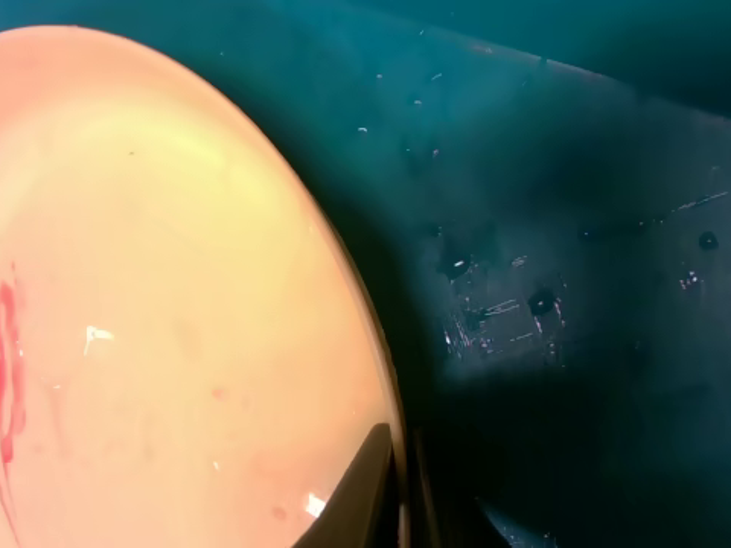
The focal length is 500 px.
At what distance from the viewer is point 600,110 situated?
85mm

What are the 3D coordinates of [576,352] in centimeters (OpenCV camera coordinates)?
(3.9, 1.4, 8.8)

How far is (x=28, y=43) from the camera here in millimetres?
129

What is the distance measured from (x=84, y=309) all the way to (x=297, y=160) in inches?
2.67

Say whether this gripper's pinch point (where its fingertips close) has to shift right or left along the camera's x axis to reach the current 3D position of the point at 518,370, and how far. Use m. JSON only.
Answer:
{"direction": "right", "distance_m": 0.022}

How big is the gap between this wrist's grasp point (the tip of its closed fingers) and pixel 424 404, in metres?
0.01

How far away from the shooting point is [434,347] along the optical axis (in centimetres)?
9.9

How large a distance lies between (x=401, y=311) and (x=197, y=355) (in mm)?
48

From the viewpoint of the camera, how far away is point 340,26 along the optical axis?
10.6 cm

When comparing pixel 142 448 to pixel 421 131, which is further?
pixel 142 448

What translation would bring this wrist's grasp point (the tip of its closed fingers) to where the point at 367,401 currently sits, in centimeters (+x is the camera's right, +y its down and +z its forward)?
(-0.6, -1.0, 0.3)

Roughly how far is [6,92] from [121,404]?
0.290ft

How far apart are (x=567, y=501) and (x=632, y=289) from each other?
41 mm

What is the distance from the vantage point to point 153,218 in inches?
4.68

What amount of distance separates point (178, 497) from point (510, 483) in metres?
0.08

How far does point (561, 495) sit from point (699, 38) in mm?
84

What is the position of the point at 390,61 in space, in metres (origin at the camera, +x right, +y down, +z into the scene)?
(0.005, -0.044, 0.101)

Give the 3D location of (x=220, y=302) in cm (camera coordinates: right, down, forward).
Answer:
(-3.2, 0.6, 11.1)

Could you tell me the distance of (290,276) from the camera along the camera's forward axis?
10.4 centimetres

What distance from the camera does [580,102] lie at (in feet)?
0.28

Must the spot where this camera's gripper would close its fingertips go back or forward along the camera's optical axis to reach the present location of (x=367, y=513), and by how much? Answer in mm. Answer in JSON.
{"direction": "back", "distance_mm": 33}

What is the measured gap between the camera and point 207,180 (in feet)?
0.37

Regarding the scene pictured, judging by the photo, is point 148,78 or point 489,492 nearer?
point 489,492

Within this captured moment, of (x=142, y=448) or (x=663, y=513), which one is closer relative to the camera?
(x=663, y=513)

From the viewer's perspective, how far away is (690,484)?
0.266 feet
